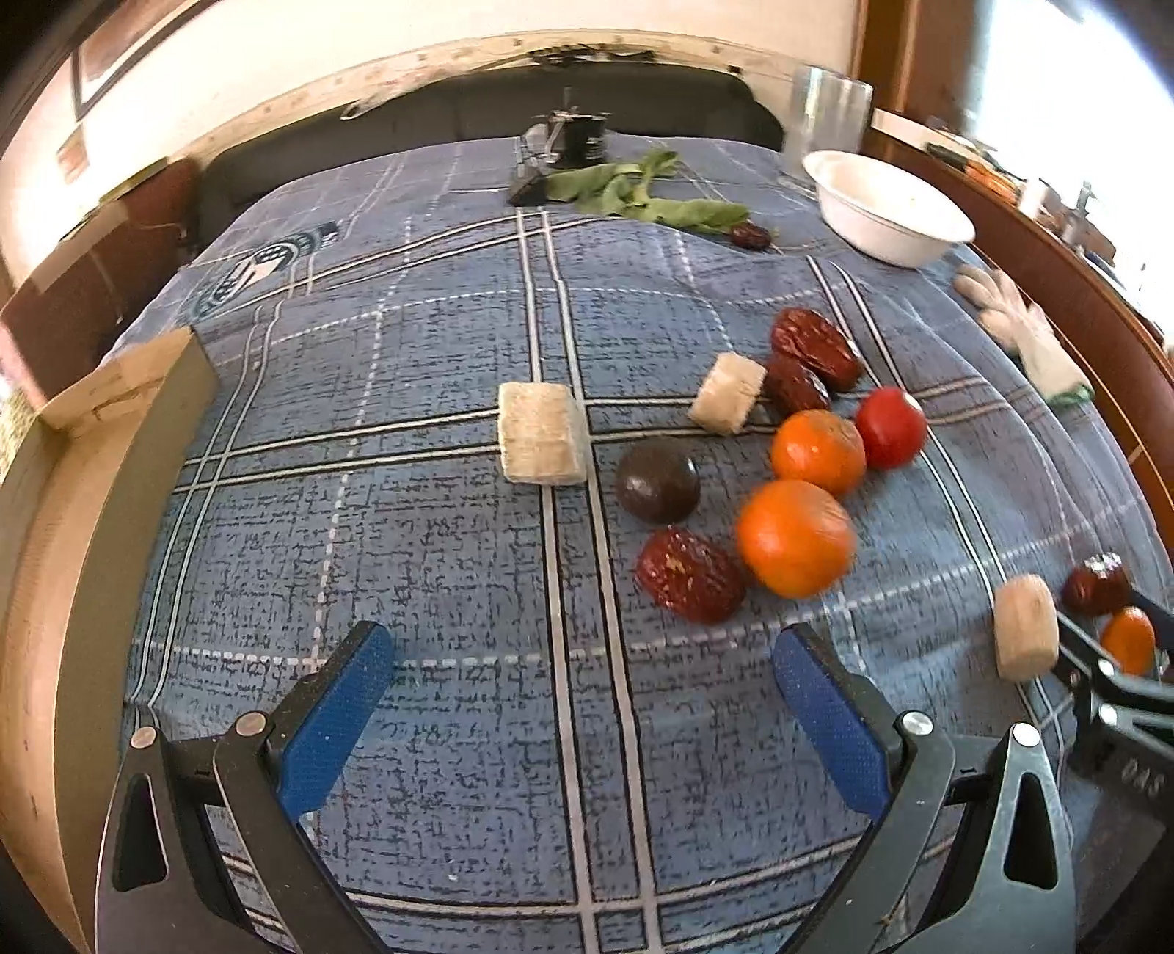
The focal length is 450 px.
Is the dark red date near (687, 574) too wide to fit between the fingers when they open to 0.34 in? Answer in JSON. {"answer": true}
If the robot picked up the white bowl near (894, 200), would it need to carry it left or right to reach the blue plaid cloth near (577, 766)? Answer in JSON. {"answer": "left"}
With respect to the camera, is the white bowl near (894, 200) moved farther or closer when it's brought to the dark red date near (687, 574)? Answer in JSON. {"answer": "closer"}
